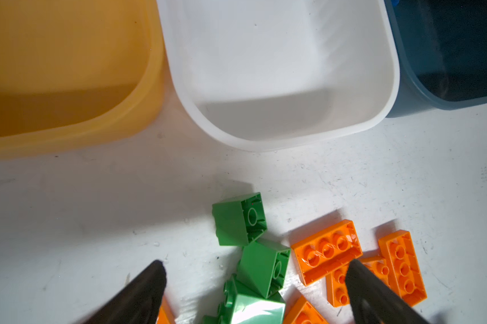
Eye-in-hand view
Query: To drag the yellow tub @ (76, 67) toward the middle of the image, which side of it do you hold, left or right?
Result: right
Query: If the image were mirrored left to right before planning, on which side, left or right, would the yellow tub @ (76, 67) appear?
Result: right
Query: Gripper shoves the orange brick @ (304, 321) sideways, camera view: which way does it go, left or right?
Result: right
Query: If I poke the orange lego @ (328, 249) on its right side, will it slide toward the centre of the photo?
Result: yes
